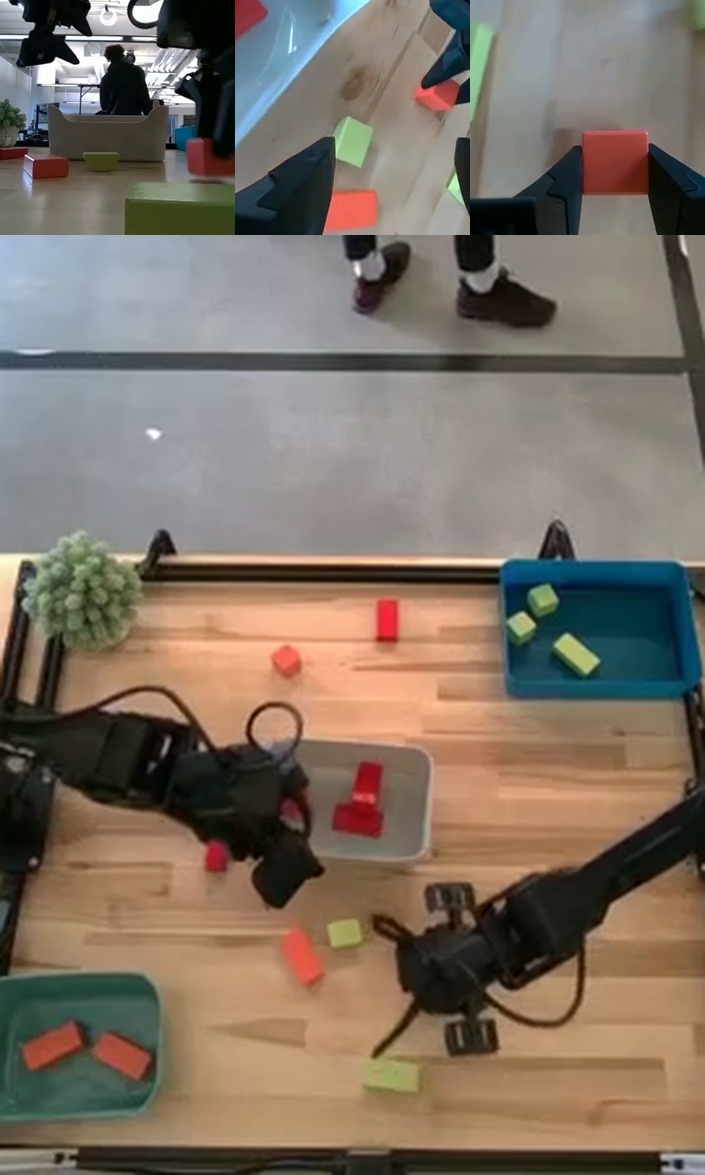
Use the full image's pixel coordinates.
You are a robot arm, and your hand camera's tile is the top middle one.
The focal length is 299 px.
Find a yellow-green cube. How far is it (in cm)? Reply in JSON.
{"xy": [352, 141], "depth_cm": 25.5}
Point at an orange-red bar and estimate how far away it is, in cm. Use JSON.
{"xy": [351, 209], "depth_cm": 25.1}
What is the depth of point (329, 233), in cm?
25.7
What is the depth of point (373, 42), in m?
0.298
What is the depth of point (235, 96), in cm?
22.4
